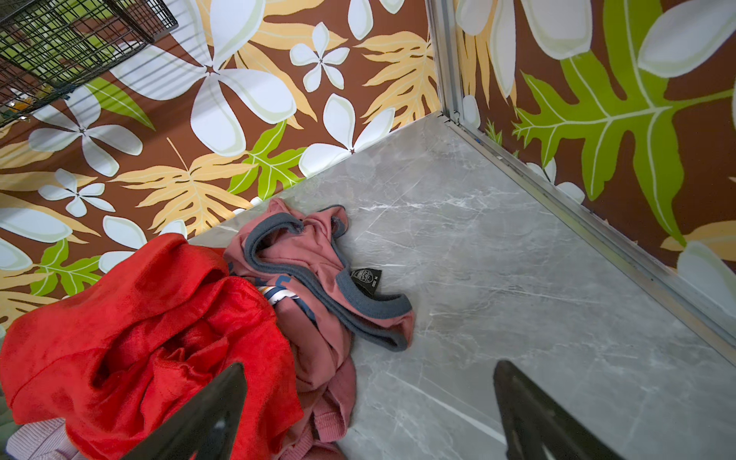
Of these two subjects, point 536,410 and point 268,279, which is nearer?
point 536,410

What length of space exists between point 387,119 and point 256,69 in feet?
0.834

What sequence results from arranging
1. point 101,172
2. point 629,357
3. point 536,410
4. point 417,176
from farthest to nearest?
point 101,172 → point 417,176 → point 629,357 → point 536,410

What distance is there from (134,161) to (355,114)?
1.357 ft

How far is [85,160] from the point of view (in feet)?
1.470

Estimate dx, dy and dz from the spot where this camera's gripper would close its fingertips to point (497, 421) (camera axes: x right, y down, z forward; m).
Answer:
(0.101, 0.089, 0.106)

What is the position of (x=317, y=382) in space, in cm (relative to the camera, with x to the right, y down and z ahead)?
(-4.6, 13.1, 23.5)

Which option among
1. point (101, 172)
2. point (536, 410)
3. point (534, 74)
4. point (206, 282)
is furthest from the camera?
point (101, 172)

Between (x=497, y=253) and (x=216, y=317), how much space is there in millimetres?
291

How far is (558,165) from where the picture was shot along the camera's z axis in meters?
0.345

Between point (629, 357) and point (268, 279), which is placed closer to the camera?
point (629, 357)

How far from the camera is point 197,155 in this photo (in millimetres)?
489

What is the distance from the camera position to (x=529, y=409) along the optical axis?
7.4 centimetres

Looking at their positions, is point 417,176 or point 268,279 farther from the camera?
point 417,176

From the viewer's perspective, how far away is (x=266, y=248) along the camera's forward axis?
330mm

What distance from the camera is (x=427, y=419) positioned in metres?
0.216

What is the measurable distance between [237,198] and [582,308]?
592 millimetres

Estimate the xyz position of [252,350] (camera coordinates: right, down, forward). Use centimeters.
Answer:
(-9.9, 9.8, 22.3)

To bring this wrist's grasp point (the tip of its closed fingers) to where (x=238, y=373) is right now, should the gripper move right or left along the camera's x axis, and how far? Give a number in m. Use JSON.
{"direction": "left", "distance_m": 0.046}

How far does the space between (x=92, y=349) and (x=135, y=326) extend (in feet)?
0.082

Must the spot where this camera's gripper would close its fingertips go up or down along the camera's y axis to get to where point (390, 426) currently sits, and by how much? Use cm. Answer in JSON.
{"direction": "down", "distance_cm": 10.8}

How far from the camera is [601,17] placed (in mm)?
217

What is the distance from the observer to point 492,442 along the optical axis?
0.635 feet

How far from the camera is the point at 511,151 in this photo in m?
0.434

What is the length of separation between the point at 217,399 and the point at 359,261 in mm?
268

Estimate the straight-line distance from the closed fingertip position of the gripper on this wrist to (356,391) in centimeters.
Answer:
18.1

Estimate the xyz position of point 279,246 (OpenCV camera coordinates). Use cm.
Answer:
(-10.8, 2.0, 31.9)
